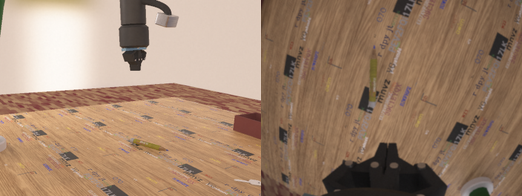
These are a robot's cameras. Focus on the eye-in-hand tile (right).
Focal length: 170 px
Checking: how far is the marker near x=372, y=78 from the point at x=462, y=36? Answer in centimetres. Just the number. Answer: 17.4
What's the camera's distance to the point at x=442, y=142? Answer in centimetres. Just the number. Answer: 32.7
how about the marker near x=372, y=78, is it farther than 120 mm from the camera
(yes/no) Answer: Yes.
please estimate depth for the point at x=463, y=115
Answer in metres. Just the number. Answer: 0.304
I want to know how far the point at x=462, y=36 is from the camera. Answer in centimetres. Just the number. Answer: 25.9
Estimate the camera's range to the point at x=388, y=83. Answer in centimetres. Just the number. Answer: 30.0
